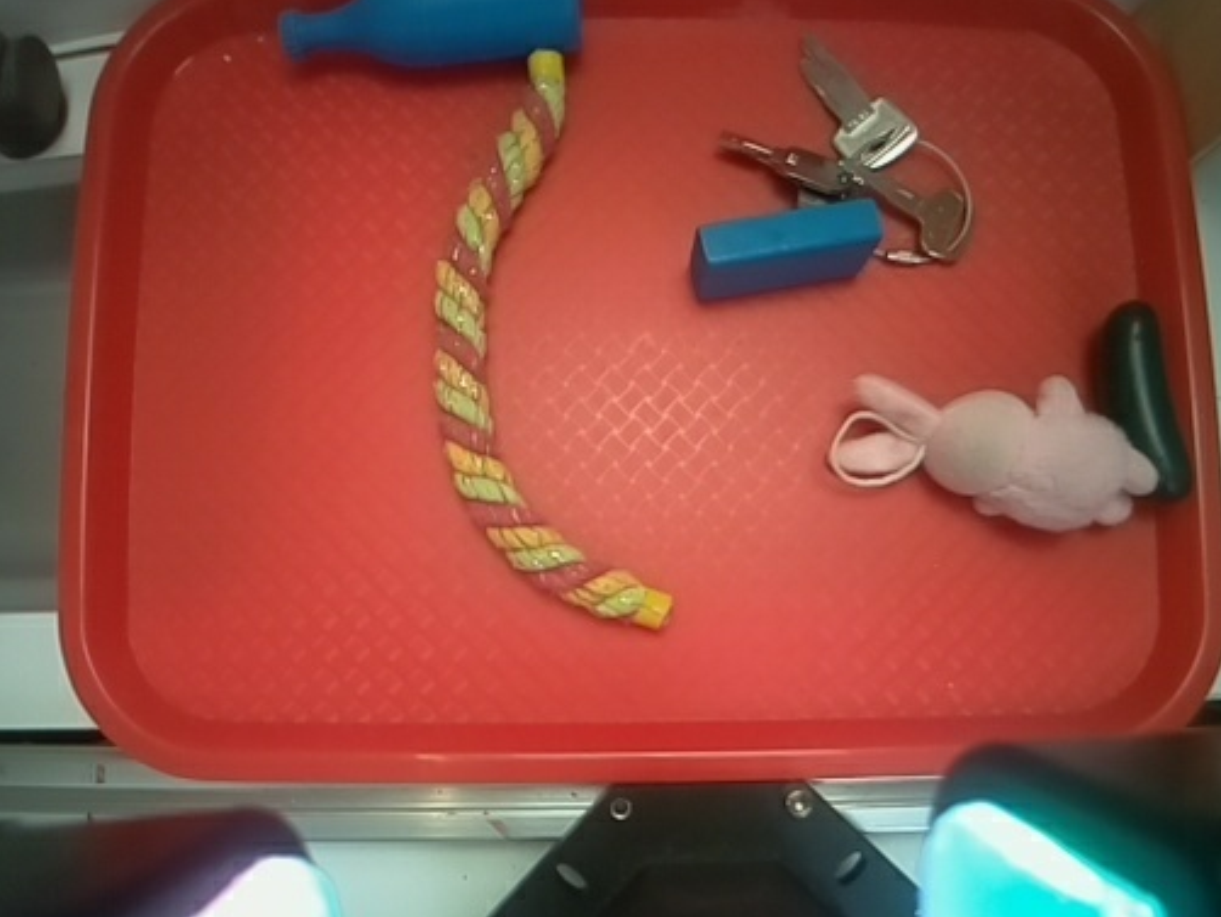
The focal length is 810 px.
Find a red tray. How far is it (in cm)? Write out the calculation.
Location: (636, 718)
Edge pixels: (71, 384), (1210, 384)
Apparent size = 1210 − 71 = 1139 px
Physical size ≈ 40.9 cm
Distance from the camera = focal length × physical size ÷ apparent size = 810 × 40.9 ÷ 1139 = 29.1 cm
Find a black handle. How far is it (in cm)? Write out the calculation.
Location: (1144, 395)
Edge pixels: (1119, 310), (1160, 497)
Apparent size = √((1160 − 1119)² + (497 − 310)²) = 191 px
Physical size ≈ 6.8 cm
Distance from the camera = focal length × physical size ÷ apparent size = 810 × 6.8 ÷ 191 = 28.8 cm
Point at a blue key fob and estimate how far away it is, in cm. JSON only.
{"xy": [784, 251], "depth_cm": 26.2}
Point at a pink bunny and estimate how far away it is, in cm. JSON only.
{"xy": [1010, 451], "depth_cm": 25.6}
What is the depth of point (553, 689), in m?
0.282
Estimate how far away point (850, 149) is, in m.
0.290
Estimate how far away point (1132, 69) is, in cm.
28.9
